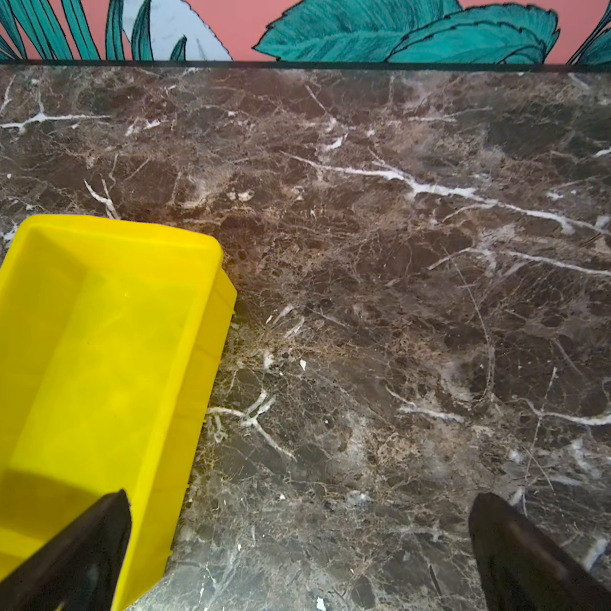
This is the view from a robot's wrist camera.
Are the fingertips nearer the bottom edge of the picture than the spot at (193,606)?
no
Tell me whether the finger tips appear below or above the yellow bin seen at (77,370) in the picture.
below
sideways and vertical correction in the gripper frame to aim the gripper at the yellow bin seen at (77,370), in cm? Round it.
19 centimeters left, 9 centimeters down
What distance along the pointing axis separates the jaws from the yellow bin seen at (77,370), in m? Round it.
about 0.19 meters
